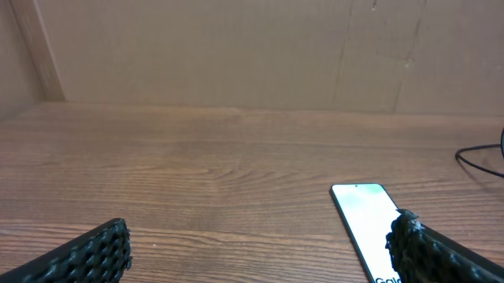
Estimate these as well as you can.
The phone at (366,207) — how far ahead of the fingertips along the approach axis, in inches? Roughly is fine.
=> 7 in
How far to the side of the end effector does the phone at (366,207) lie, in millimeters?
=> Right 147 mm
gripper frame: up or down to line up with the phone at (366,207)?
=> Down
